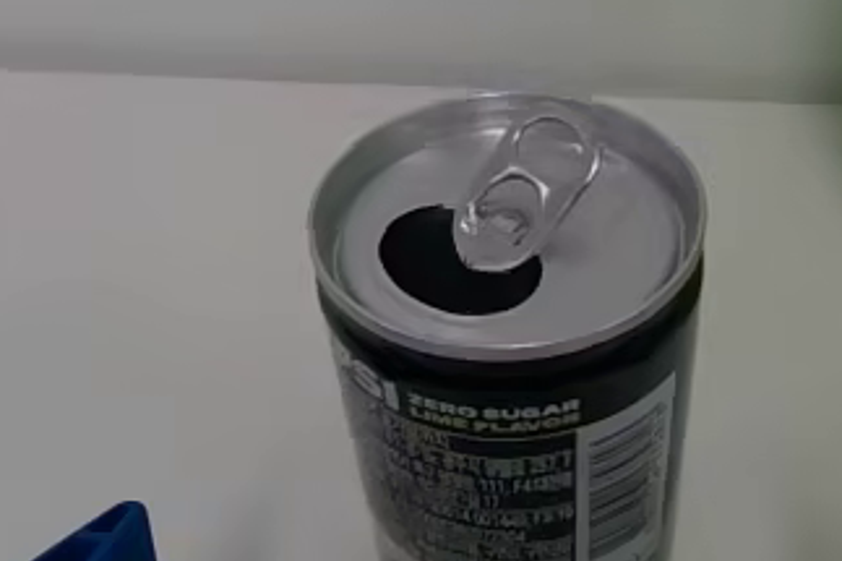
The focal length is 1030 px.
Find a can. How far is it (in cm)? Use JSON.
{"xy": [512, 413], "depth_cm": 12.2}
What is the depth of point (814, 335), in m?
0.260
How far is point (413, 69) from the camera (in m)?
0.355
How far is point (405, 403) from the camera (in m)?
0.126
